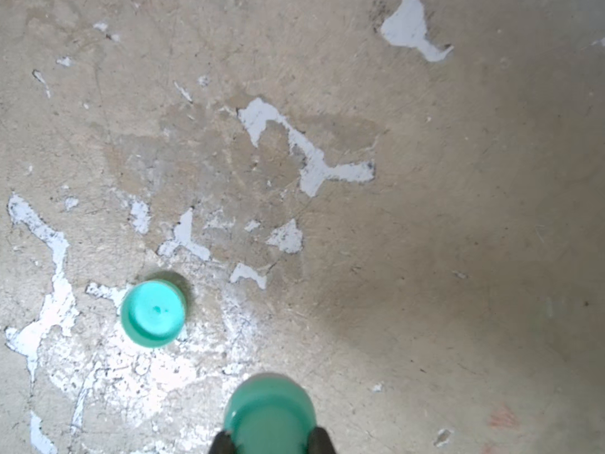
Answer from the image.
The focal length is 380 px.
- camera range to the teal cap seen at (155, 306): 6 inches
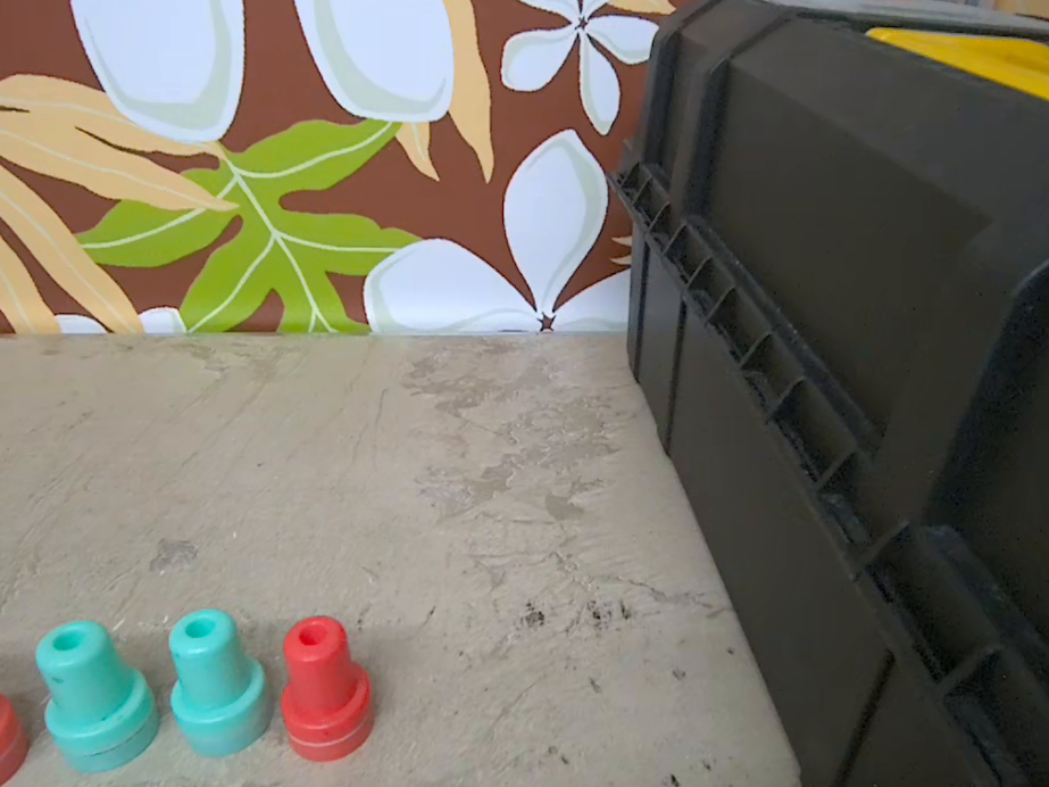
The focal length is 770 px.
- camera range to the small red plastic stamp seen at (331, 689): 9 inches
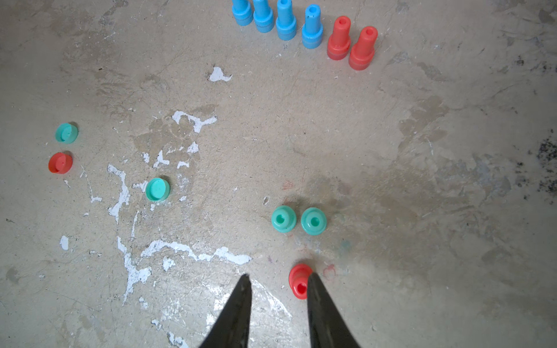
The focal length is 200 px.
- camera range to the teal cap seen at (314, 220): 7 inches
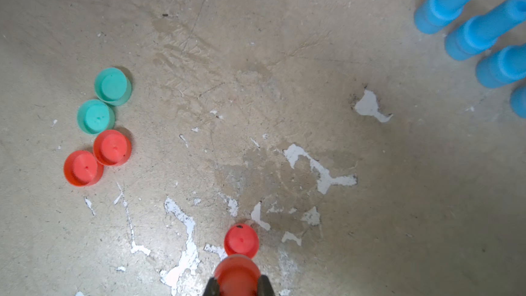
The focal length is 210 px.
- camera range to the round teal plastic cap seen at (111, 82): 6 inches
